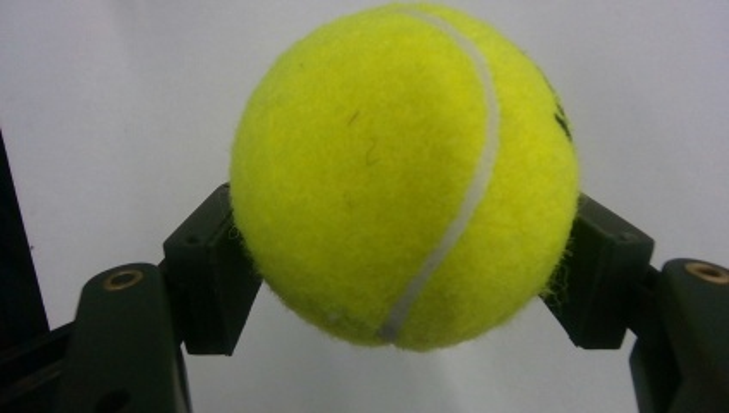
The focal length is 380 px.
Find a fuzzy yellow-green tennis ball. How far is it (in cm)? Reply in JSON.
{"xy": [403, 167], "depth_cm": 5.5}
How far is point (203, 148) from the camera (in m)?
0.217
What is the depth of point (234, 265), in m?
0.082
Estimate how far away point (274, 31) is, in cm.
23.0
